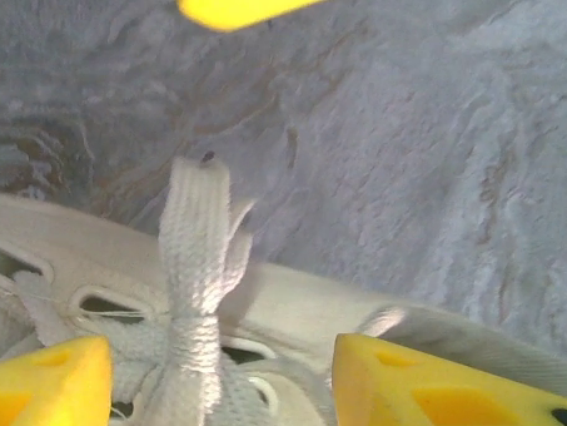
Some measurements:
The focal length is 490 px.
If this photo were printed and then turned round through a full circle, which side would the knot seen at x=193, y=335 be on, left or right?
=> Left.
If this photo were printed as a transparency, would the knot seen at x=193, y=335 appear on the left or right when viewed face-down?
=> Right.
